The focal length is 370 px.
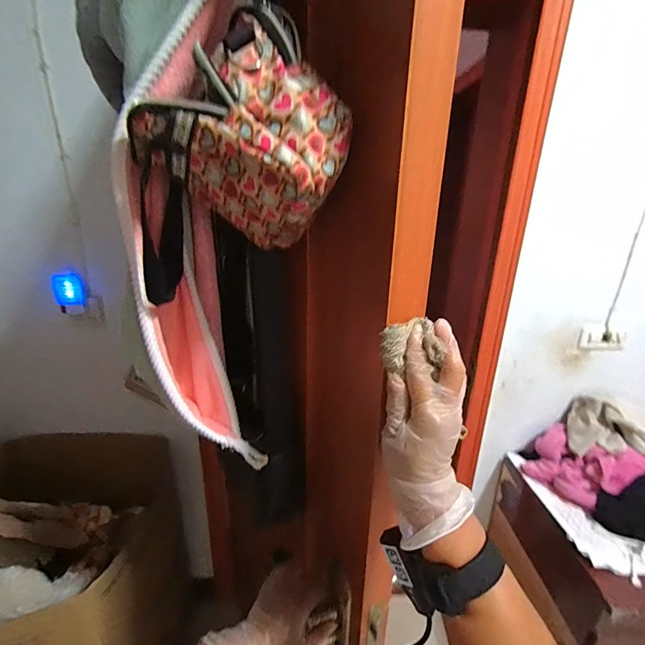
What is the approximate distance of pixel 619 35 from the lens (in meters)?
0.89

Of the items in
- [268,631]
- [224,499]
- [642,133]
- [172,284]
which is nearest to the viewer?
[172,284]

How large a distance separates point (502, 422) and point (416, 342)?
114.8cm

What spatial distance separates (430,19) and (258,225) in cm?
20.1

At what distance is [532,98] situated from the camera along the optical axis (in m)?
0.91

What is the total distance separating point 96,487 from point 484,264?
5.145ft

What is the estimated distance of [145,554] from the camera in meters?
0.91

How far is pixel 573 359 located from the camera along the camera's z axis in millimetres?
1168

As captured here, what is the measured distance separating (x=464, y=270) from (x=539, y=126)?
410mm

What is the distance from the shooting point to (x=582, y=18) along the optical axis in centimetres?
89.2

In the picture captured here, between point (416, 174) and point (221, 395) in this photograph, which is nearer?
point (416, 174)

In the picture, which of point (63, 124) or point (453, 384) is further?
point (63, 124)

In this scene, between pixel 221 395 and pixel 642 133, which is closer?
pixel 221 395

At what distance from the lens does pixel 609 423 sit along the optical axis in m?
1.12

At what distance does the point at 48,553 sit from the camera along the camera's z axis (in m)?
0.90

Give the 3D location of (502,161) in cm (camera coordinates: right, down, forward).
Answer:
(50.2, -44.5, 101.8)

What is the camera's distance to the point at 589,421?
1129 millimetres

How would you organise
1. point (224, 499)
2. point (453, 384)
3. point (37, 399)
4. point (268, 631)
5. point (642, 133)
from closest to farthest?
point (453, 384) → point (268, 631) → point (642, 133) → point (37, 399) → point (224, 499)

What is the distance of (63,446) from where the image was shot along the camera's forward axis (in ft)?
4.31

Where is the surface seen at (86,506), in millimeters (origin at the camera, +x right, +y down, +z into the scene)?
(-802, 626, 1243)

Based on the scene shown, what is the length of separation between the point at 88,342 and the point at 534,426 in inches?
62.23

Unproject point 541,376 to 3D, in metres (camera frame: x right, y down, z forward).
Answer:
(0.727, 0.178, 1.196)

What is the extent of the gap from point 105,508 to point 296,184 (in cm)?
134.0
